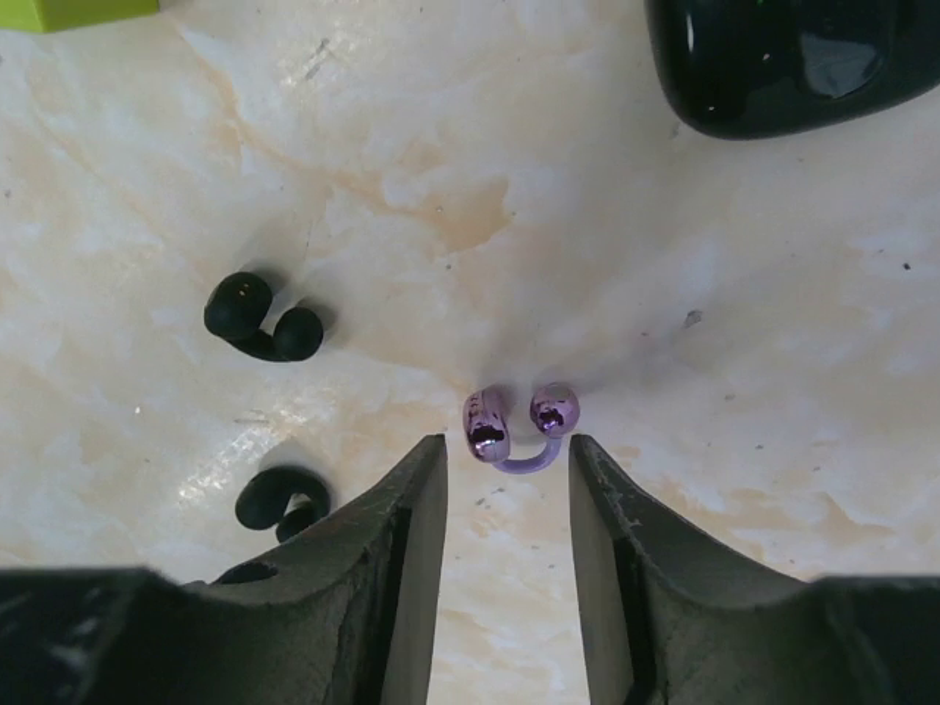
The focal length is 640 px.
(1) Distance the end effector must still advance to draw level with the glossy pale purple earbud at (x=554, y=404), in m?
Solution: 0.015 m ahead.
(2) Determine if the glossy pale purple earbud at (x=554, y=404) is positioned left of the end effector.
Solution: No
